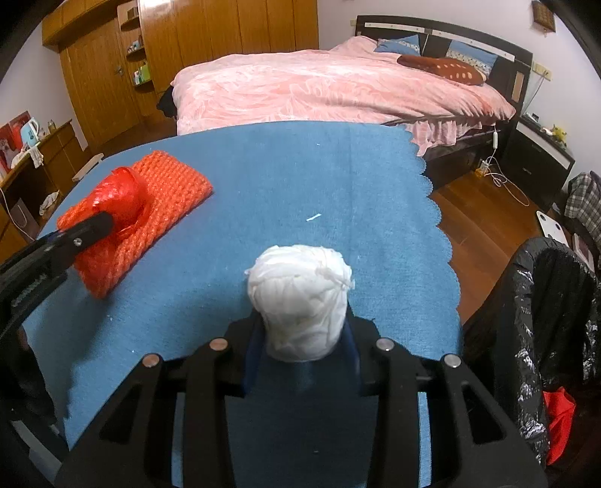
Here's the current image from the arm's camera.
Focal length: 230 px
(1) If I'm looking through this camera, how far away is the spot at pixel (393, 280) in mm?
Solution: 137 mm.
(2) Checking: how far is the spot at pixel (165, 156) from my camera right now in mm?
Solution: 201 mm from the camera.
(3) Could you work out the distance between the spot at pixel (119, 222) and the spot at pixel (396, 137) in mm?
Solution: Around 321 mm.
